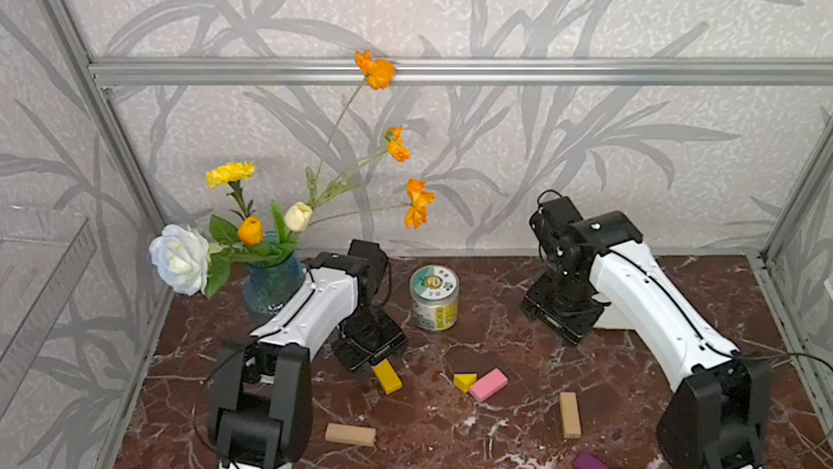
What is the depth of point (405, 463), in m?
0.956
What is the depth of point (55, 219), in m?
0.887
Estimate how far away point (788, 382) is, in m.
1.054
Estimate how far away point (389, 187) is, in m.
1.153
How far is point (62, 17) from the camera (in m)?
0.879
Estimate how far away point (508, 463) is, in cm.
95.4
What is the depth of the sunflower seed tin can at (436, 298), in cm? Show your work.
True size ≈ 12.3 cm
Edge pixels: (436, 263), (436, 333)
Size in pixels = 333 - 263 = 70 px
Focal length ≈ 630 px
Depth = focal length * true size / size in pixels = 630 * 12.3 / 70 = 110.7 cm
